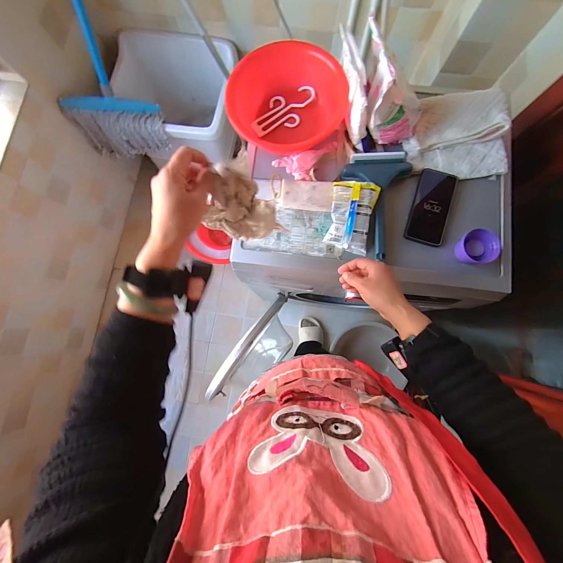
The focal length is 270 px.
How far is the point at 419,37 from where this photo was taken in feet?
3.122

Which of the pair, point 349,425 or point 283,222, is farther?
point 283,222

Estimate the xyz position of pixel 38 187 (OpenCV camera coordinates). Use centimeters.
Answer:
(-91.0, -35.3, 102.1)

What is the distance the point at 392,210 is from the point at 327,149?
7.92 inches

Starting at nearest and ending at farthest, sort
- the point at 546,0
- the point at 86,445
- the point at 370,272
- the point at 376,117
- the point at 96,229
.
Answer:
the point at 86,445 < the point at 370,272 < the point at 376,117 < the point at 546,0 < the point at 96,229

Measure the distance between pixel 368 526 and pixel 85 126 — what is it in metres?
1.489

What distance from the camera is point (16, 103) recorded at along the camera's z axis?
967 mm

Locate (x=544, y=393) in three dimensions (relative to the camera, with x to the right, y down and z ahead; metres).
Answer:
(0.628, 0.266, 0.650)

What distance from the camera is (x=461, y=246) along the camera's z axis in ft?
1.792

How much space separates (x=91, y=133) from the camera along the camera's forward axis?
3.724 feet

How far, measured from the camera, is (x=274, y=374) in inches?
19.78

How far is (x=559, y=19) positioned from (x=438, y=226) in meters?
0.570

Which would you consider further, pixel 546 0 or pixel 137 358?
pixel 546 0

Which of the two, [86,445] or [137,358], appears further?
[137,358]

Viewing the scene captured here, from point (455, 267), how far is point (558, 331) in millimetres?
889

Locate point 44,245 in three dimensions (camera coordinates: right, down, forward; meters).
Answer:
(-0.947, -0.145, 1.089)

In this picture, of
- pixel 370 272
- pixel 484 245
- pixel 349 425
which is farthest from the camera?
pixel 484 245

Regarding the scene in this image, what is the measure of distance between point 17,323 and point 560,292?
1.967 metres

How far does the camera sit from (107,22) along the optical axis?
104.5 centimetres

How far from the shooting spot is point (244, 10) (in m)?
0.950

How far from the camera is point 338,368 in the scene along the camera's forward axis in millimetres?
481

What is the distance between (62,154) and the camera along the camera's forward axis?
3.587ft

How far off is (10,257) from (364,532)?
1307mm
